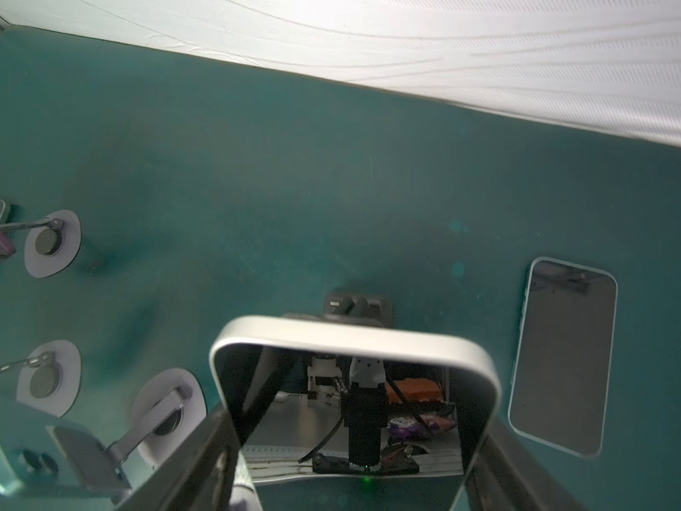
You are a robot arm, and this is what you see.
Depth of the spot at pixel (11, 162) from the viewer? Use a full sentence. The range from the camera to the spot at pixel (11, 162) is 44.2 cm.
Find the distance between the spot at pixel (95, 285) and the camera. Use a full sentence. The spot at pixel (95, 285) appears at a camera distance of 36.5 cm.
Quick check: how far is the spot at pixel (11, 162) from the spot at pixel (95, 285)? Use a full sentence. The segment joining the spot at pixel (11, 162) and the spot at pixel (95, 285) has a length of 26.1 cm.
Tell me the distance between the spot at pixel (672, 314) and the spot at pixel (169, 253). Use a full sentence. The straight-line distance between the spot at pixel (672, 314) and the spot at pixel (169, 253) is 51.6 cm.
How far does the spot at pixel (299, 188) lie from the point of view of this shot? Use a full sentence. From the viewpoint of this photo, the spot at pixel (299, 188) is 34.2 cm away.
